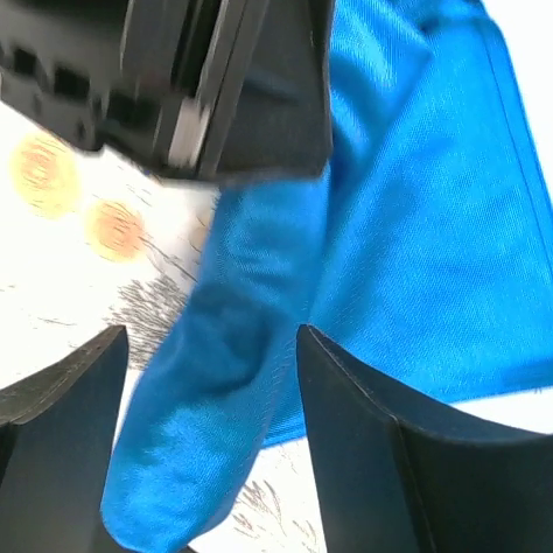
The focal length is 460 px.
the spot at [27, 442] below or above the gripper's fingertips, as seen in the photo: below
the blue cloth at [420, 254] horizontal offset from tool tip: 8 cm right
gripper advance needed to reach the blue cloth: 4 cm
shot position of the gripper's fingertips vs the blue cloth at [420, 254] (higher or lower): lower
